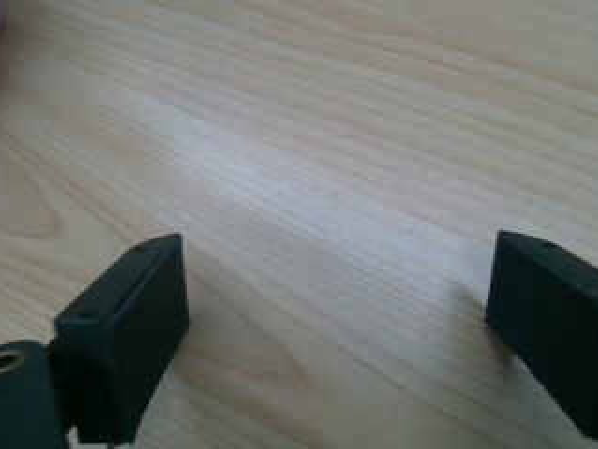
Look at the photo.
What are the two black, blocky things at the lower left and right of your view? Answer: My gripper's fingers
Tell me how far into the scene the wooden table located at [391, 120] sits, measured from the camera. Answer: The camera is 5.3in from the wooden table located at [391, 120].
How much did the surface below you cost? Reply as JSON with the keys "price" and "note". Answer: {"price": null, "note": "I can't tell the price of the surface from a photo."}
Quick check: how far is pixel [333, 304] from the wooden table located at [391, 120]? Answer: Around 2.6in.
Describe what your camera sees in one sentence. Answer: The two black fingers of my gripper are open above a light wood-grain surface, with nothing between them.
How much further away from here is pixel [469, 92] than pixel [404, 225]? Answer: Just about 1.0in.
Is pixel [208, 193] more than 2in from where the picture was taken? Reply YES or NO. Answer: YES
